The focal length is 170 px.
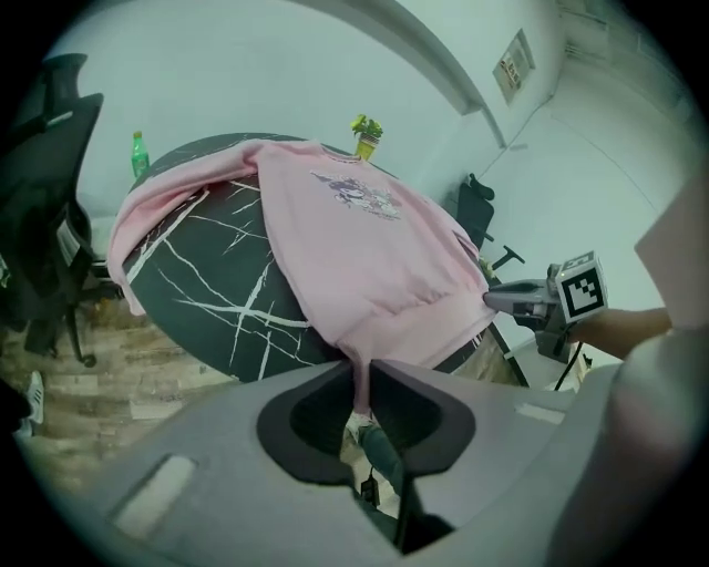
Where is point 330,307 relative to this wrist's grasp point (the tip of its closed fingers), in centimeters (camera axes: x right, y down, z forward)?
(-2.9, -3.0, 2.2)

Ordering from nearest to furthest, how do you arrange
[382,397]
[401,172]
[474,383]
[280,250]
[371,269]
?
1. [474,383]
2. [382,397]
3. [280,250]
4. [371,269]
5. [401,172]

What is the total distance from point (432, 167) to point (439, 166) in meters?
0.068

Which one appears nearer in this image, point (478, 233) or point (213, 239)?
point (213, 239)

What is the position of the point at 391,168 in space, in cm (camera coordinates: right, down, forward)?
(25.4, -81.9, 110.1)

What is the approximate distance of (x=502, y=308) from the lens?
21.5 centimetres

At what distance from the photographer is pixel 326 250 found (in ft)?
0.530

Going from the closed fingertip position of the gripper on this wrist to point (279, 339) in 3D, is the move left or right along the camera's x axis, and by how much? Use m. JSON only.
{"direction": "left", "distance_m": 0.062}

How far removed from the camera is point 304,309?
0.417 ft

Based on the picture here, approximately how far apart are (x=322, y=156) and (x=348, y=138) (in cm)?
66.5

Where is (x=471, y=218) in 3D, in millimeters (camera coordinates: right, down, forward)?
(1026, -541, 1289)

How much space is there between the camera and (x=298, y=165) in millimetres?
272

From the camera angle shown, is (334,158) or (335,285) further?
(334,158)

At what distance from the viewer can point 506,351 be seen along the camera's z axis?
137.0 cm

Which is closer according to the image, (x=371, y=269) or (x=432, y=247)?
(x=371, y=269)

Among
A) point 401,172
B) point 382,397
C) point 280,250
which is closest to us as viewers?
point 382,397

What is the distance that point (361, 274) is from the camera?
0.161 meters

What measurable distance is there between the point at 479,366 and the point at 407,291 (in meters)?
1.590

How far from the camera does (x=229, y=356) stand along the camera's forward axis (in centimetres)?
8.5

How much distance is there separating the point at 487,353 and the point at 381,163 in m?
1.920

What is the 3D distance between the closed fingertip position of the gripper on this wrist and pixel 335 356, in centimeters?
2.8

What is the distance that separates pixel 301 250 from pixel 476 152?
180.8 cm

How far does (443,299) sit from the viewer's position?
0.648ft

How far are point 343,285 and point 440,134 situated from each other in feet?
4.907

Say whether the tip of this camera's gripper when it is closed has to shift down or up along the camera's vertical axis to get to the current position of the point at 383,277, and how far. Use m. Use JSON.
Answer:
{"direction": "up", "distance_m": 0.055}

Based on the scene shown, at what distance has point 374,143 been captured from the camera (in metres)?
0.492

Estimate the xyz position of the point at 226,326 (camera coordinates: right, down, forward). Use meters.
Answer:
(-0.089, 0.032, 0.094)
